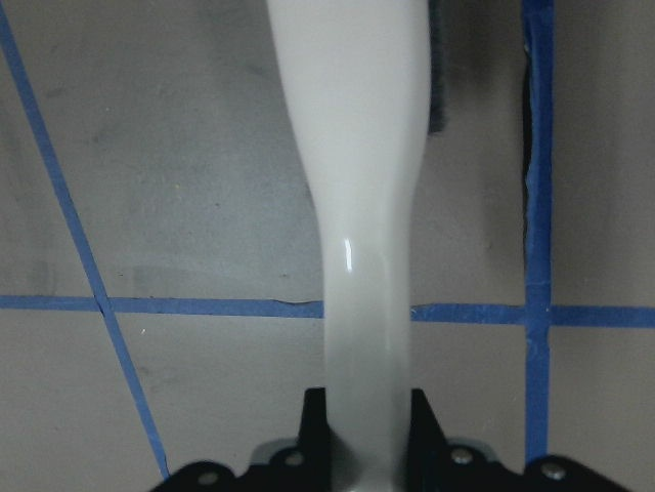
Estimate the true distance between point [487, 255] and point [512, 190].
0.03 metres

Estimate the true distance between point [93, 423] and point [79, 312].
0.10 metres

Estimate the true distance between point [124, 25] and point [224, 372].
0.19 metres

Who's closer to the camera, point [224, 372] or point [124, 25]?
Point [124, 25]

